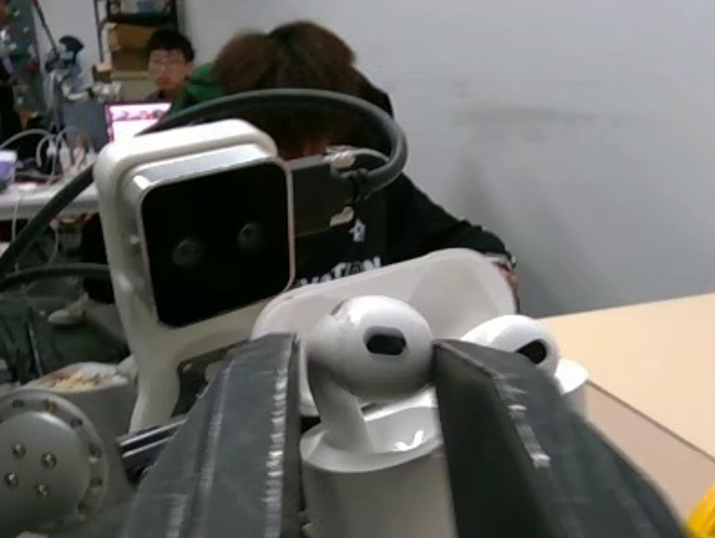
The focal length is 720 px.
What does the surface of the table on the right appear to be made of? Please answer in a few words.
Smooth wood or laminate
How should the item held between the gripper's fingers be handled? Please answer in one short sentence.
Grip the earbud gently and lift it straight out of its case without squeezing it hard.
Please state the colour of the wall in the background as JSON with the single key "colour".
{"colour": "grey"}
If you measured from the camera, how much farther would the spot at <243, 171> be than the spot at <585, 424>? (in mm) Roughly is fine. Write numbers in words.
one hundred four millimetres
